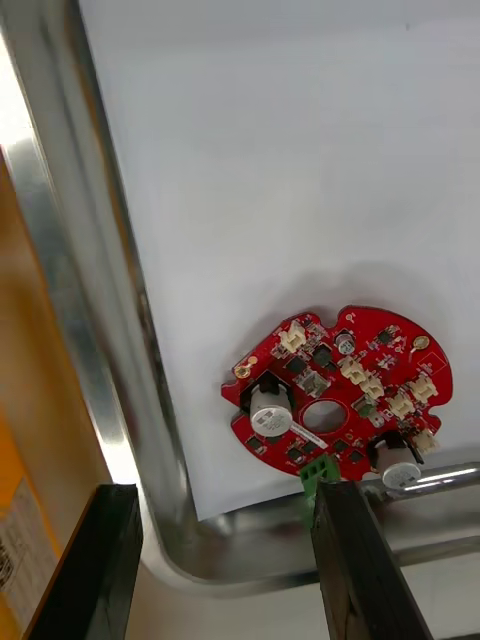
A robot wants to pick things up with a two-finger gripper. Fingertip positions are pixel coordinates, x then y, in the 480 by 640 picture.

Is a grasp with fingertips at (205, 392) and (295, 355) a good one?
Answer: No

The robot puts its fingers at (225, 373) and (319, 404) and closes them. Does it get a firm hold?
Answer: Yes

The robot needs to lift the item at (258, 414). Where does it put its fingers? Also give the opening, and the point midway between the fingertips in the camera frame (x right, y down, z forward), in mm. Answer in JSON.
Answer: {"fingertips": [[232, 374], [293, 428]], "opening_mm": 37, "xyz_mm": [14, 37, 157]}

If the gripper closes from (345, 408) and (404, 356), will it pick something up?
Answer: Yes

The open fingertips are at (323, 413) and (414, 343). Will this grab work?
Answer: Yes

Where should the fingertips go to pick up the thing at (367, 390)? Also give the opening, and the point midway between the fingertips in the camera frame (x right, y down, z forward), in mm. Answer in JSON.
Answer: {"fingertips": [[332, 397], [391, 353]], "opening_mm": 29, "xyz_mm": [51, 26, 153]}

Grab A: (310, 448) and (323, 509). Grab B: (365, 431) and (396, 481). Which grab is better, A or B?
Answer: B

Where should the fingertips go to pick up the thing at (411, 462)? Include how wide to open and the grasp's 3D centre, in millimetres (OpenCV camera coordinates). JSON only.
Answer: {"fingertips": [[362, 492], [427, 407]], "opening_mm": 55, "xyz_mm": [70, 62, 170]}

